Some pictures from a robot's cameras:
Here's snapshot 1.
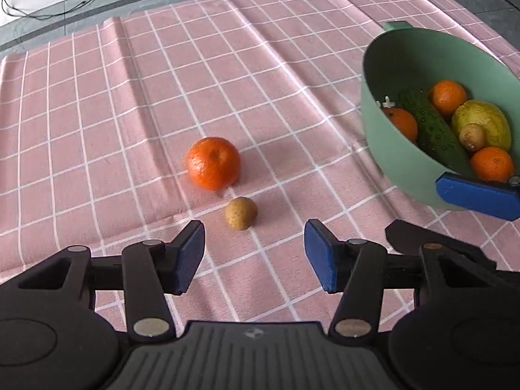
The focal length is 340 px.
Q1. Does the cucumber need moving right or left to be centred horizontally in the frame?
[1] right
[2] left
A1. 2

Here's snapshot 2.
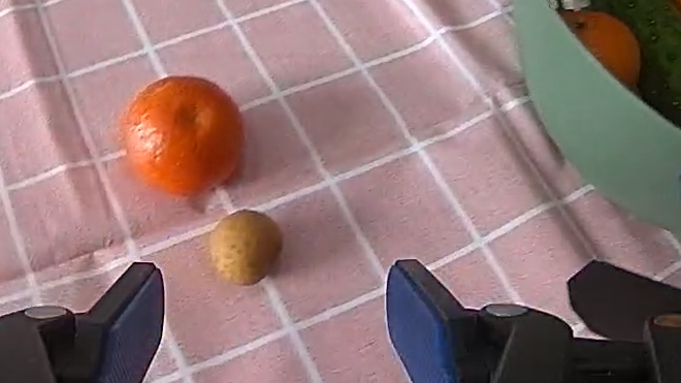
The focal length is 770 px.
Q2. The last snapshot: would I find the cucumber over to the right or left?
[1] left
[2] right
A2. 2

